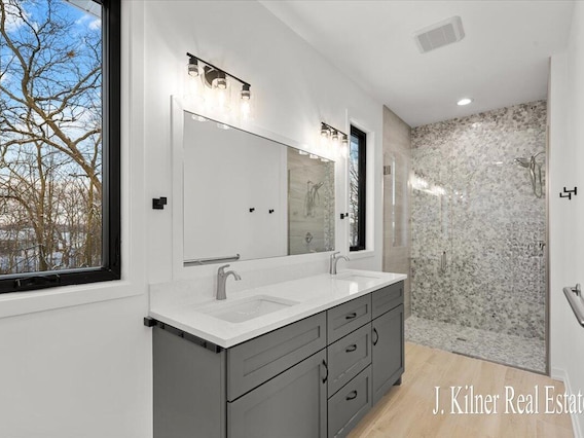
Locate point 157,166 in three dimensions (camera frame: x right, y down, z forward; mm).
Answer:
(-612, -241, 1448)

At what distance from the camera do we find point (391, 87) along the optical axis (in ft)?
10.5

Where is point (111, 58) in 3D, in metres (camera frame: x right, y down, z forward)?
(-0.77, -0.69, 1.36)

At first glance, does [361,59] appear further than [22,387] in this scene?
Yes

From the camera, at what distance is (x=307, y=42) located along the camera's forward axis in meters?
2.44

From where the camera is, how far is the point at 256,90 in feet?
6.53

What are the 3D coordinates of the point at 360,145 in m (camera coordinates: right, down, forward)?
(0.72, -0.77, 3.40)

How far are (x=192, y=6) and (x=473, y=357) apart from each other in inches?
139

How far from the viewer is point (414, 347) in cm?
329

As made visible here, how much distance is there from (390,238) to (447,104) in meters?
1.61

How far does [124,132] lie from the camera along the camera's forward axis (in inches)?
53.6

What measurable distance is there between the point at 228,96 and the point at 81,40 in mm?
703

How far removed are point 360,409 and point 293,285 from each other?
0.82m

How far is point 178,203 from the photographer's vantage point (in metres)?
1.53

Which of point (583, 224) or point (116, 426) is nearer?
point (116, 426)

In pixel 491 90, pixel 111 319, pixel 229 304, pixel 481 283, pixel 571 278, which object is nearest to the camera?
pixel 111 319

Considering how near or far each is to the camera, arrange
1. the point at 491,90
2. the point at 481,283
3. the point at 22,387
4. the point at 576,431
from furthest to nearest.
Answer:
the point at 481,283 > the point at 491,90 > the point at 576,431 > the point at 22,387

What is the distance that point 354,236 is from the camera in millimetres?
3232

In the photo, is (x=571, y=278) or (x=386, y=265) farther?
(x=386, y=265)

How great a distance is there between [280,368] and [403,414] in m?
1.29

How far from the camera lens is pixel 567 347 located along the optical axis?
2532 millimetres

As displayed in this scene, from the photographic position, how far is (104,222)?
134 centimetres

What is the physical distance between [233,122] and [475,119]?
3.35m
